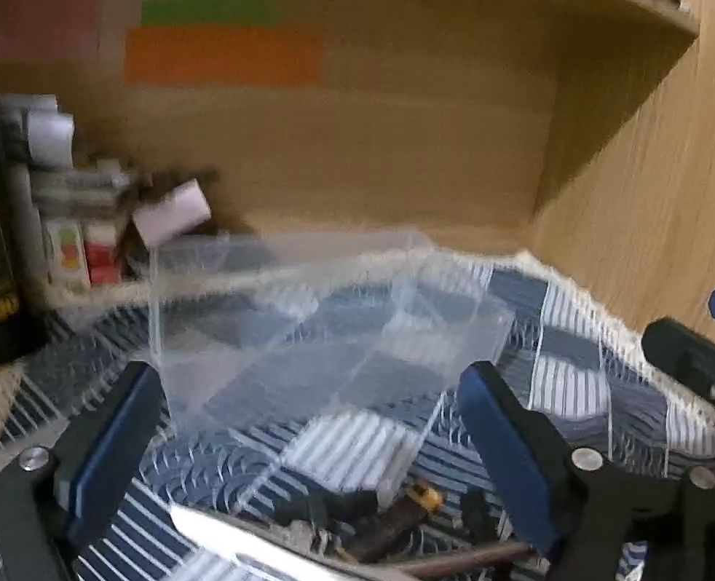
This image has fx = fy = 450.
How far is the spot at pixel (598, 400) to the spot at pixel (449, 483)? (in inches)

6.4 inches

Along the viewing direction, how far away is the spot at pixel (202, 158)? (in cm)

43.9 centimeters

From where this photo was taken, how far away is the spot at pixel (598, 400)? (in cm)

34.0 centimeters

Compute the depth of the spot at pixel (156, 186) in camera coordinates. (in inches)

14.9 inches

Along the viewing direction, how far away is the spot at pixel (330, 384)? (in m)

0.295 meters

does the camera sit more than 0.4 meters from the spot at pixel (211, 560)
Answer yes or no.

No

